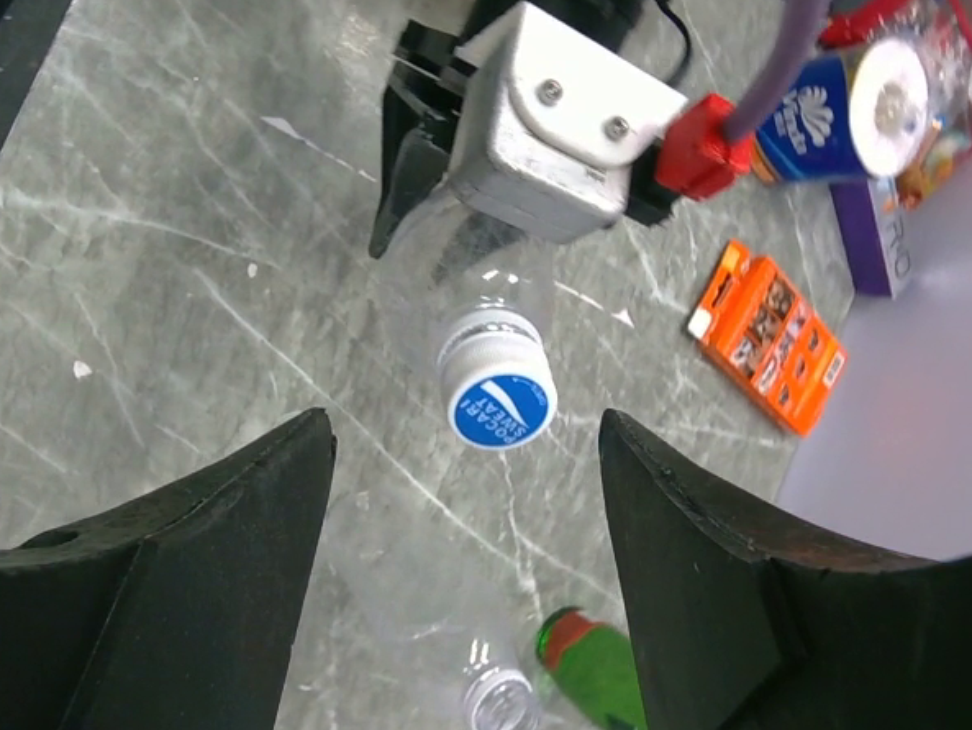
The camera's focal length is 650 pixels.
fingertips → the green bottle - 422 millimetres
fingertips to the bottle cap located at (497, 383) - 16 millimetres
